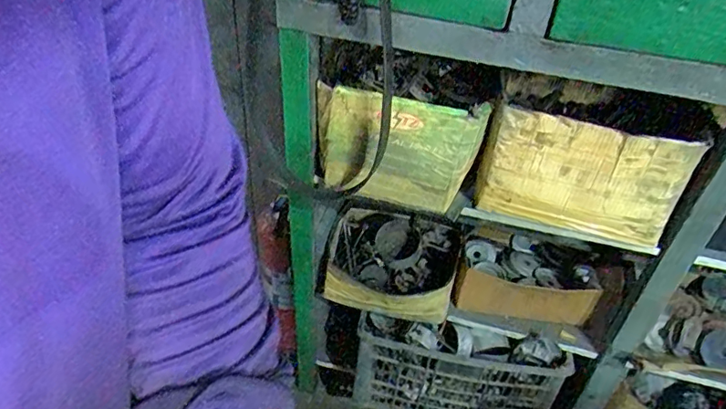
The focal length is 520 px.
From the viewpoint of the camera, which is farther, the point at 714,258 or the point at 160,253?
the point at 714,258

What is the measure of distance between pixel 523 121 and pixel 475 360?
0.480m

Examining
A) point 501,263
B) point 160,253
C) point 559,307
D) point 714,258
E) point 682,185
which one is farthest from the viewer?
point 501,263

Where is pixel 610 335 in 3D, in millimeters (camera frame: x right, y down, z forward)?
(466, 246, 973)

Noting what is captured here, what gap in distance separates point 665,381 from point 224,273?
1.010m

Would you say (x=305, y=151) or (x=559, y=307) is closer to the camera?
(x=305, y=151)

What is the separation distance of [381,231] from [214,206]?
752mm

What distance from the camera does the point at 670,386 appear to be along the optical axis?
1.007 m

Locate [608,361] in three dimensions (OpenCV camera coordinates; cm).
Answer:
(46.6, 29.8, 98.0)

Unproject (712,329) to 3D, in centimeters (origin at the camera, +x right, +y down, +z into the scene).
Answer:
(66.7, 23.7, 98.7)

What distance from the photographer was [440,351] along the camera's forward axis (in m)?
0.990

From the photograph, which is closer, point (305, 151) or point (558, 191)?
point (558, 191)

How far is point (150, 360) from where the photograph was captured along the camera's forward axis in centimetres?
29.6

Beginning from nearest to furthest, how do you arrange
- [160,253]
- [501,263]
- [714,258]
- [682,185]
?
[160,253] → [682,185] → [714,258] → [501,263]

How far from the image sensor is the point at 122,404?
307 mm

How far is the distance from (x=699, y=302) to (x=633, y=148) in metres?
0.533

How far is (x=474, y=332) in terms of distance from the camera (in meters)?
1.016

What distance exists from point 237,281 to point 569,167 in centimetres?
57.5

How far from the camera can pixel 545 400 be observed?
3.390 feet

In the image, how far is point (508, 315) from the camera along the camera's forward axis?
3.327 ft

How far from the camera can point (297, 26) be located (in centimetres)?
72.1

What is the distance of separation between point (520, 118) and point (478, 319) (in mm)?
455

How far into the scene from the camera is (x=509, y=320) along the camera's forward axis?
1.009 m
